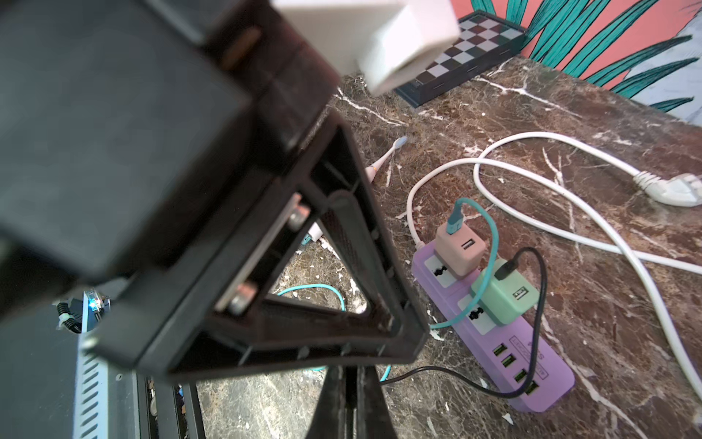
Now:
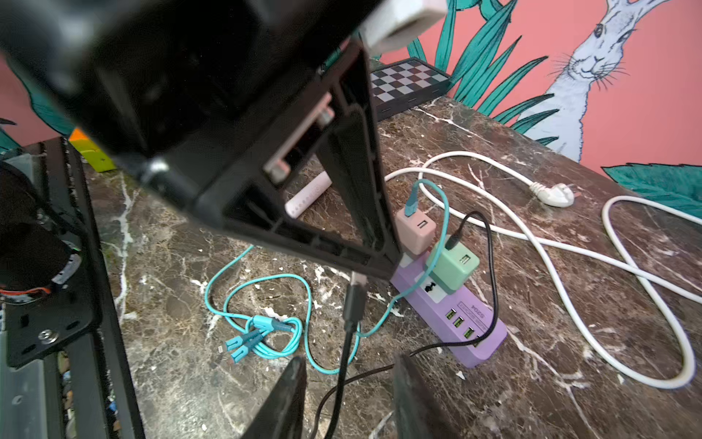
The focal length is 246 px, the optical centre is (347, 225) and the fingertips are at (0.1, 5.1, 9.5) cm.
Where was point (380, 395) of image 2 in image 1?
[411, 425]
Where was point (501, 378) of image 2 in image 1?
[562, 431]
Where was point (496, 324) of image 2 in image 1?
[560, 369]
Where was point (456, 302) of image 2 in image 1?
[507, 336]
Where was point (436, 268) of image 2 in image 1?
[484, 297]
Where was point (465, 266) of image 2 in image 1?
[519, 303]
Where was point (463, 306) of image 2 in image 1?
[517, 342]
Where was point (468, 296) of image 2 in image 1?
[524, 330]
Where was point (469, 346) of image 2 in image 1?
[520, 395]
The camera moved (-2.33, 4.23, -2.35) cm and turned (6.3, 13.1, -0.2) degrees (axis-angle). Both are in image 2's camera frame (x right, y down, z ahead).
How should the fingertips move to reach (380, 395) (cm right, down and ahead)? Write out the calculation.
Same point in image 1: (411, 425)
Lens distortion: small
Without the rotation = (411, 425) rotated by (-6.3, -13.1, 0.2) degrees = (356, 466)
Disparity in y = 466 − 395 = 71 px
Pixels from centre = 466 − 225 = 241 px
Depth = (focal length × move down − pixels from centre × move ahead) ÷ disparity = (246 × 4.23 − 241 × (-2.35)) ÷ 71 = (1040.58 − (-566.35)) ÷ 71 = 1606.93 ÷ 71 = 22.6 cm
Right of the camera ≈ 3.0 cm
Down from the camera ≈ 14.5 cm
From the fingertips = (right, down, depth) − fingertips = (3.0, 14.5, 22.6) − (0.1, 5.1, 9.5) = (2.9, 9.4, 13.1) cm
Would the fingertips close on that exact spot? no
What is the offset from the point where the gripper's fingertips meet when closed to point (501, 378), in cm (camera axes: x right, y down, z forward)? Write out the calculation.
Same point in image 1: (562, 431)
Lens distortion: small
Without the rotation = (562, 431) rotated by (-6.3, -13.1, 0.2) degrees = (492, 444)
Disparity in y = 444 − 378 = 66 px
Pixels from centre = 444 − 225 = 219 px
Depth = (focal length × move down − pixels from centre × move ahead) ÷ disparity = (246 × 4.23 − 219 × (-2.35)) ÷ 66 = (1040.58 − (-514.65)) ÷ 66 = 1555.23 ÷ 66 = 23.6 cm
Right of the camera ≈ 14.8 cm
Down from the camera ≈ 13.6 cm
From the fingertips = (right, down, depth) − fingertips = (14.8, 13.6, 23.6) − (0.1, 5.1, 9.5) = (14.7, 8.5, 14.1) cm
Would the fingertips close on that exact spot? no
